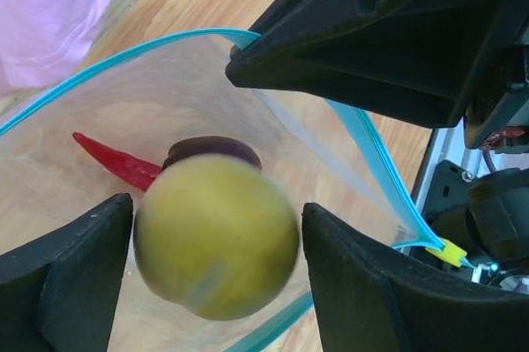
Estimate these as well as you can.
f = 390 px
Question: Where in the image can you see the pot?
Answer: no pot in view

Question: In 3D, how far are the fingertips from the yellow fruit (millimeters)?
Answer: 28 millimetres

